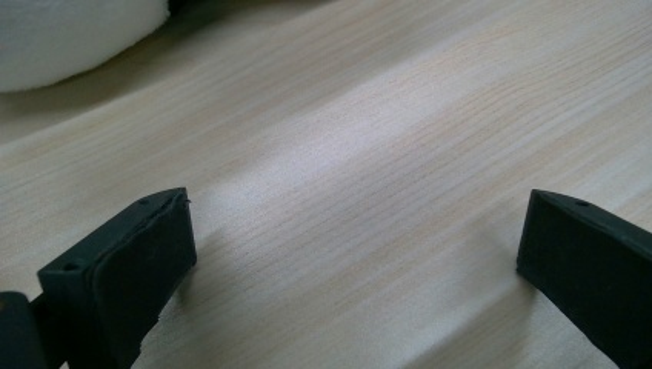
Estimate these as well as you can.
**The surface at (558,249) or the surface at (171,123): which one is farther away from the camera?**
the surface at (171,123)

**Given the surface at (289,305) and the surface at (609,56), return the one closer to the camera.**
the surface at (289,305)

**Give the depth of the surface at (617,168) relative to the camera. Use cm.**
11.1 centimeters

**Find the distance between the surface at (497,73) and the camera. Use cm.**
12.9 centimeters

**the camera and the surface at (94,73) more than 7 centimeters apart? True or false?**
true

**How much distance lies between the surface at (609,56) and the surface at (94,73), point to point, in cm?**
20.4 centimeters

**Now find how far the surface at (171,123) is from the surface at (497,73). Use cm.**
12.4 centimeters

